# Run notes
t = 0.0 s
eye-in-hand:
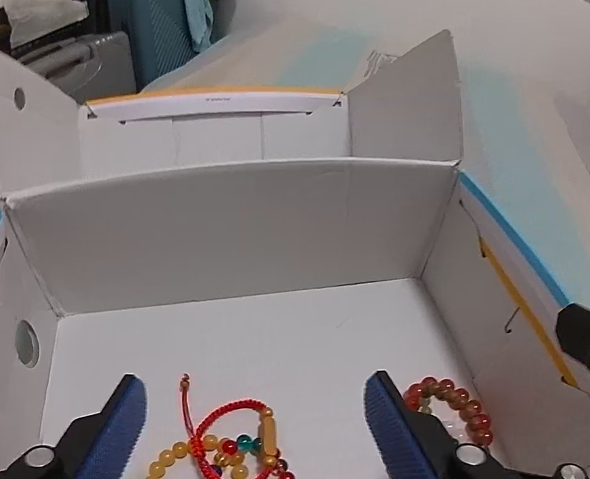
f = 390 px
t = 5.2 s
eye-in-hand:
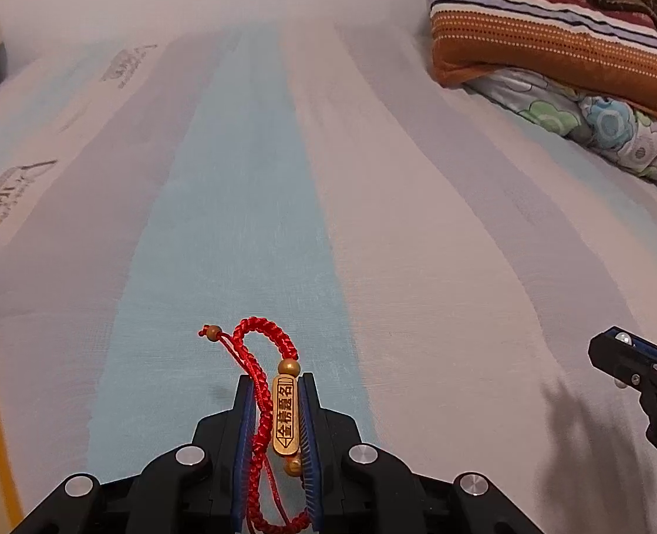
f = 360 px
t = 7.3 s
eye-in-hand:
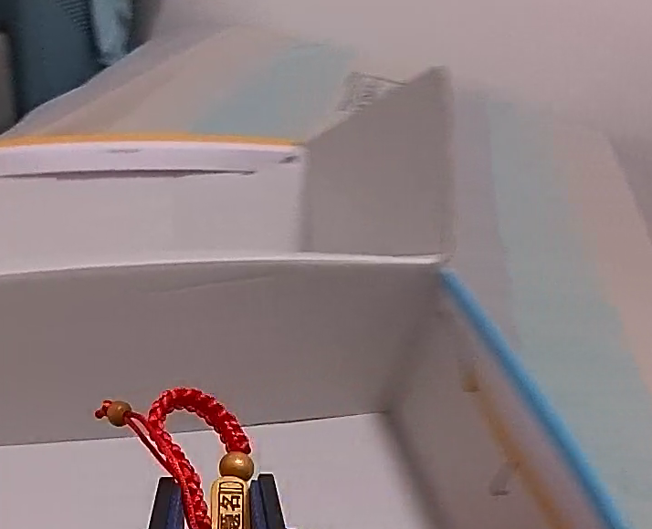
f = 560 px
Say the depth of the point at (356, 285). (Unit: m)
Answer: 0.30 meters
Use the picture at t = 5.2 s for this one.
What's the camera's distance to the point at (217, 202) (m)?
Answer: 0.30 meters
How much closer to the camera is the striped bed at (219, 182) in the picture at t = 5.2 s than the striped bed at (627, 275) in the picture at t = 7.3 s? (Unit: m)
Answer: 0.35 meters
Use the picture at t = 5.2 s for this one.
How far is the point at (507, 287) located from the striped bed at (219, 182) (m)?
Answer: 0.27 meters
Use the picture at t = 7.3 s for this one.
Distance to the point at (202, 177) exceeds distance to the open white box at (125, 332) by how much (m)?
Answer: 0.23 meters
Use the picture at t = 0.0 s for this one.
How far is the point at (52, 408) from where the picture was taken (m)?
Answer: 0.21 meters
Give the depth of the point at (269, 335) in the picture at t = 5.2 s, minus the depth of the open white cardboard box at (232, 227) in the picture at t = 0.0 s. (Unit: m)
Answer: -0.13 meters
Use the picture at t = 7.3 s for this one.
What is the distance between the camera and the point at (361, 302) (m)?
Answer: 0.31 meters
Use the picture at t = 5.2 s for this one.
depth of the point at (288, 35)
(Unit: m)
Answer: 0.81 meters
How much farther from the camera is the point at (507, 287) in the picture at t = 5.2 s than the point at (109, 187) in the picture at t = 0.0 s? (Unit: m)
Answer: 0.04 meters
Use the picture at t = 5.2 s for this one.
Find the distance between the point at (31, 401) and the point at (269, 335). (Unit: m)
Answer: 0.16 meters
